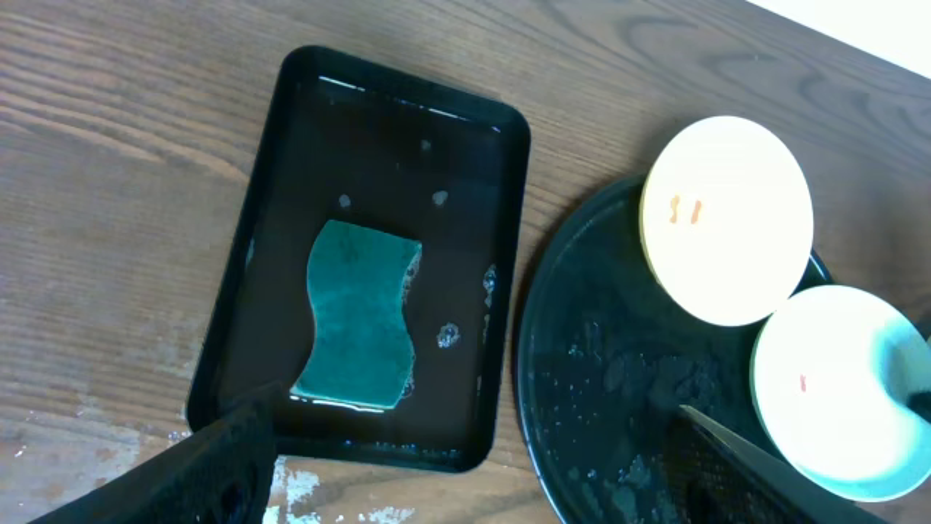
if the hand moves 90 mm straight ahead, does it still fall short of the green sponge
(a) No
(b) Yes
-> b
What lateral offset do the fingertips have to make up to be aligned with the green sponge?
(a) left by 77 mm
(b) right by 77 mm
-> a
